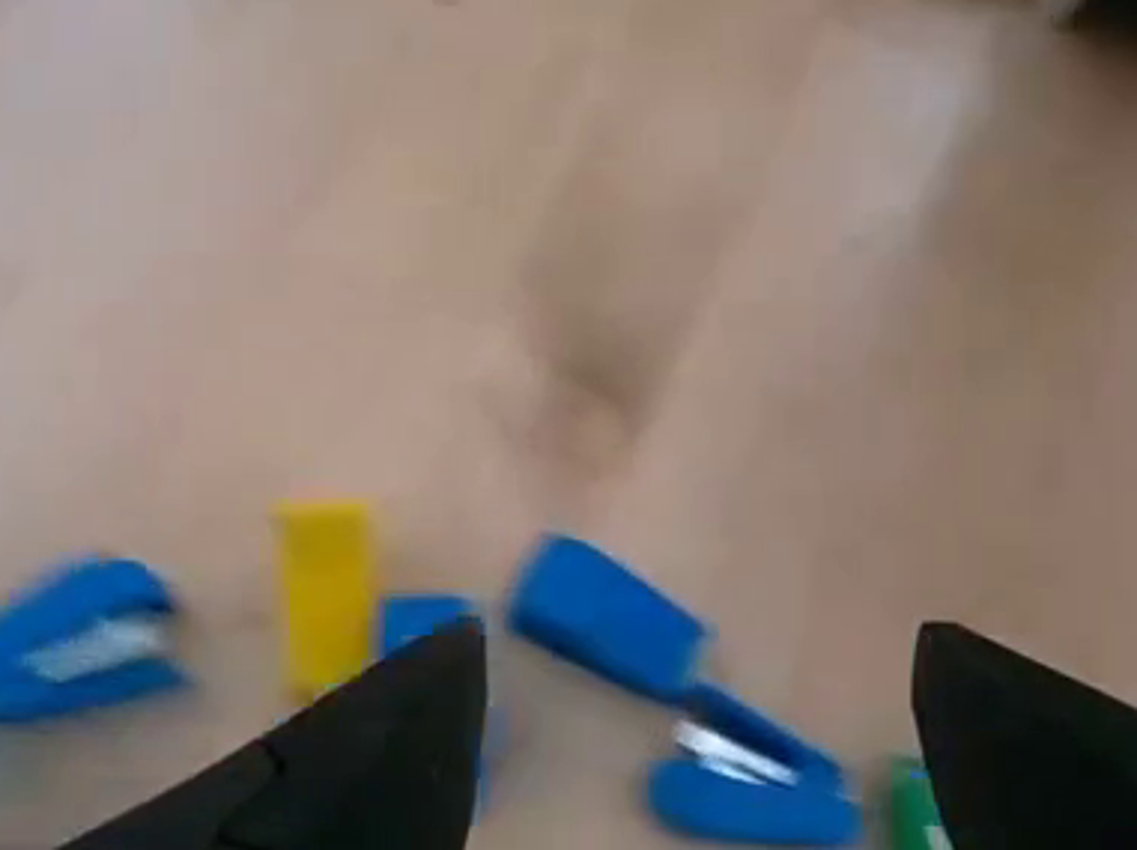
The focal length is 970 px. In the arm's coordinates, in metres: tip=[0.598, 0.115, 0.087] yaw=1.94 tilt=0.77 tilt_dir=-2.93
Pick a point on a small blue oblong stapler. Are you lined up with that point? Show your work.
Small blue oblong stapler: pixel (64, 654)
Going straight down, the gripper lands at: (603, 779)
Gap right in the picture ≈ -0.101 m
Gap up in the picture ≈ 0.017 m
Picture right, in the arm's axes = (cos(yaw), sin(yaw)) = (cos(1.94), sin(1.94)) = (-0.361, 0.933)
Picture up, in the arm's axes = (-sin(yaw), cos(yaw)) = (-0.933, -0.361)
Move = gap right * picture right + gap up * picture up = -0.101 * (-0.361, 0.933) + 0.017 * (-0.933, -0.361) = (0.021, -0.100) m
Goal = tip + move = (0.598, 0.115) + (0.021, -0.100) = (0.619, 0.015) m
Distance to move = sqrt(0.021^2 + (-0.100)^2) = 0.102 m
Lined up (within 0.02 m)? 0.102 >= 0.02, so no
